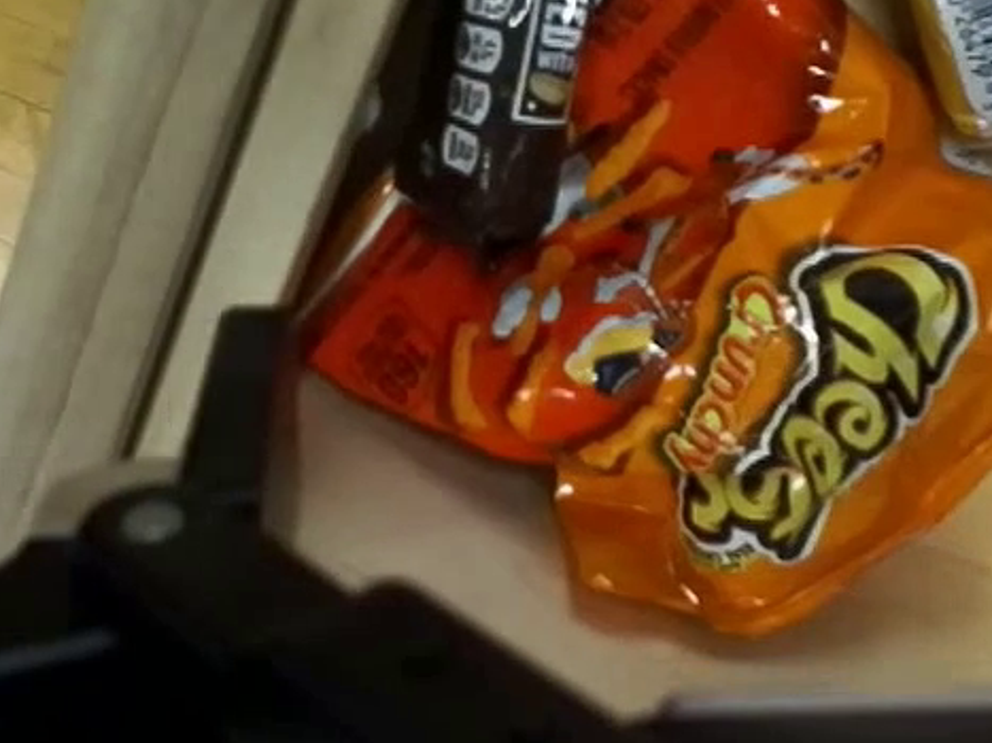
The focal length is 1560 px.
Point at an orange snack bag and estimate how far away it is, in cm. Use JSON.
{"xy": [799, 321], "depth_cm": 25.8}
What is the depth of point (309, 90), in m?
0.200
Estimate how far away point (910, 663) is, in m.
0.300
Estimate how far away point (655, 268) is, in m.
0.263
